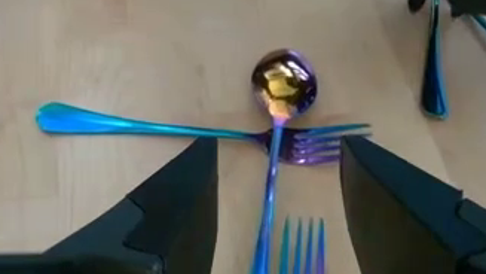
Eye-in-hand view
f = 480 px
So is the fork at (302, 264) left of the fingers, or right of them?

right

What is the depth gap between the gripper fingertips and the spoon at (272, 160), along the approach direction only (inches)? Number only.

6.2

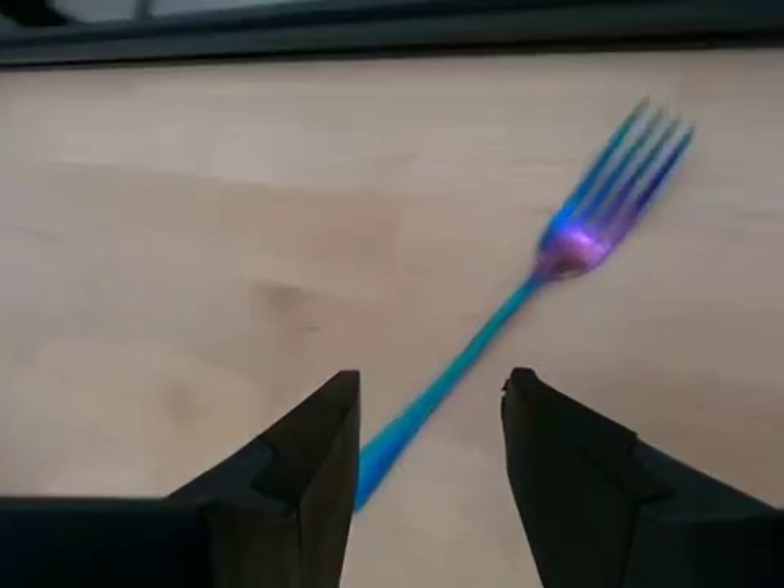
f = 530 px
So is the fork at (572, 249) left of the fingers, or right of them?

right

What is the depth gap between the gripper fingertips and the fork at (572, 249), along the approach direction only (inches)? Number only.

3.8

